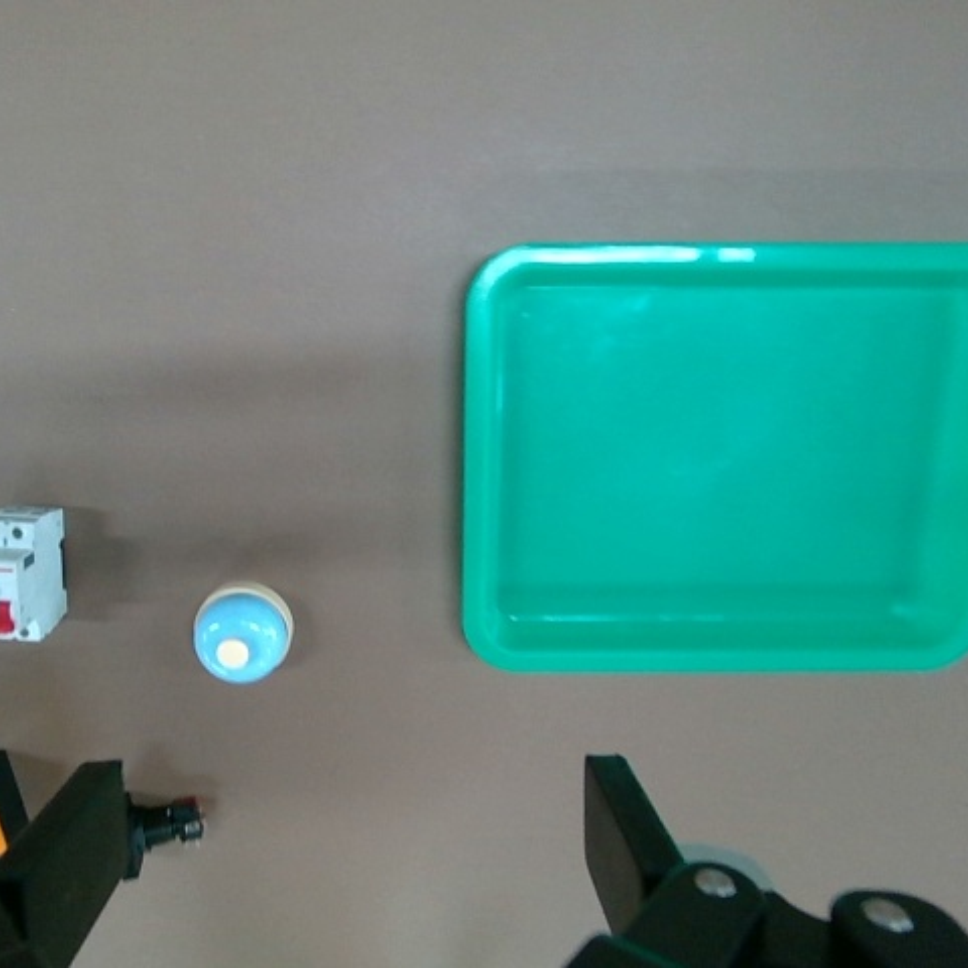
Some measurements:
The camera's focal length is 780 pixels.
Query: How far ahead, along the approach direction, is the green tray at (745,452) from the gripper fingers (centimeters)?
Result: 33.6 centimeters
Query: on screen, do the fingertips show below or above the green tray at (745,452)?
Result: below
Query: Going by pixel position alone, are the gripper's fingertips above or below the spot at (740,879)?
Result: above
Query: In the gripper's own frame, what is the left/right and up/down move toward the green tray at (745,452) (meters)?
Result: 0.230 meters right, 0.043 meters up
